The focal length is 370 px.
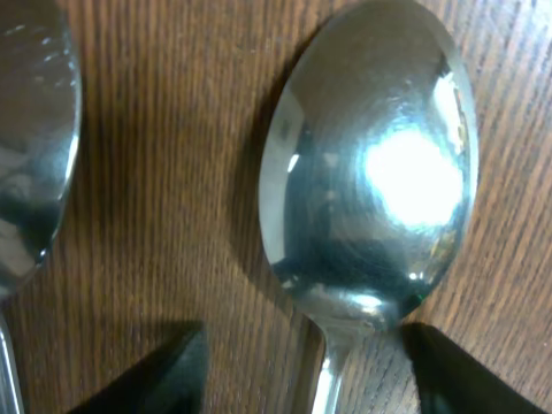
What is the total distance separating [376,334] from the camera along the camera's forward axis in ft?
0.309

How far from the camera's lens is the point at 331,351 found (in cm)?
8.6

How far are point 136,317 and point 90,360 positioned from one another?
0.020 m

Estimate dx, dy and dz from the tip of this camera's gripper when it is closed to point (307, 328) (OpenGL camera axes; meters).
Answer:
(0.000, 0.003, -0.001)

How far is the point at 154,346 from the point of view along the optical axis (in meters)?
0.101

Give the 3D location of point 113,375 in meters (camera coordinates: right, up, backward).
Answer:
(-0.044, -0.046, -0.106)

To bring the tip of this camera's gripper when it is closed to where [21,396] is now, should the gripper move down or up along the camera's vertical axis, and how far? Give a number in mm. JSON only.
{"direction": "down", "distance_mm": 19}

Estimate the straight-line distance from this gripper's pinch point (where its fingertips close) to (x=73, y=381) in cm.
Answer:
6.6

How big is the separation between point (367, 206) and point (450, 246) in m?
0.020

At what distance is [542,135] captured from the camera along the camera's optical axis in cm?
7.4

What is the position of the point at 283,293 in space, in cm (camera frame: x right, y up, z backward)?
(0.2, -2.1, -9.2)

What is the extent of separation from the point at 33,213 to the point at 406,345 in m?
0.090

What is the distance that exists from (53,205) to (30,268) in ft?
0.051

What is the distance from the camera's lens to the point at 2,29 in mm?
72

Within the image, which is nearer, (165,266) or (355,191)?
(355,191)

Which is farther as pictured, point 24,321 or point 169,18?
point 24,321

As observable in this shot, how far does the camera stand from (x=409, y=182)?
69 millimetres

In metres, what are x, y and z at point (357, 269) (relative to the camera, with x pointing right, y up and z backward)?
(0.016, -0.013, -0.074)

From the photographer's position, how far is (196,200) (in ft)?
0.282

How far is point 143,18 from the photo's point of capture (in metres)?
0.074

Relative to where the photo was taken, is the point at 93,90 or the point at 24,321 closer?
the point at 93,90

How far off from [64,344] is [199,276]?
4.4 cm

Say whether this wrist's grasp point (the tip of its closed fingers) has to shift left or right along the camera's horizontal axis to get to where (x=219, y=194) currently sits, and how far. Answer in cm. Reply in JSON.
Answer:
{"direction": "left", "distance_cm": 2.0}

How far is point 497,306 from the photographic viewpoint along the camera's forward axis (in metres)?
0.088

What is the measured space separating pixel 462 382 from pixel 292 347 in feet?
0.149
